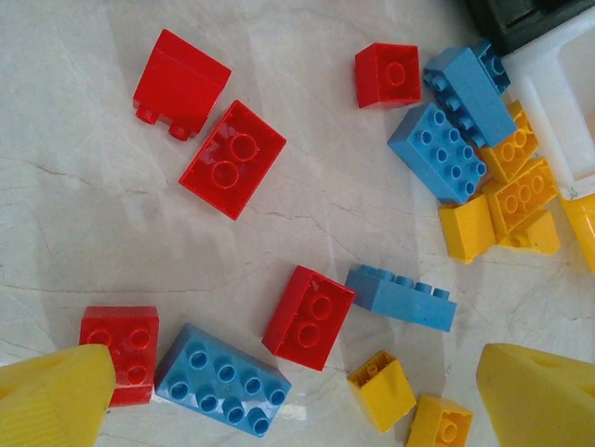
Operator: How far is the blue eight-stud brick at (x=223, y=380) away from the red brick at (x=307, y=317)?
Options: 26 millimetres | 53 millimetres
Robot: 53 millimetres
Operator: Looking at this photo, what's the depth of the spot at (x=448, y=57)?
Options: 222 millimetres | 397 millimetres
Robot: 222 millimetres
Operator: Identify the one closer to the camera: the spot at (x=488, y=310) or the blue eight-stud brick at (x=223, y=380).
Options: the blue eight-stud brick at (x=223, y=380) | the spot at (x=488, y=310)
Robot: the blue eight-stud brick at (x=223, y=380)
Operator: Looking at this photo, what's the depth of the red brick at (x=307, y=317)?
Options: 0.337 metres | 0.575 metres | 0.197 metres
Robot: 0.197 metres
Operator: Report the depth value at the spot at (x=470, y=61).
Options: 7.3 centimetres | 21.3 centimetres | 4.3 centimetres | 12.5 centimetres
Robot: 21.3 centimetres
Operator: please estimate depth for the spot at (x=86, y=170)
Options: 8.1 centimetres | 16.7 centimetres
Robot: 16.7 centimetres
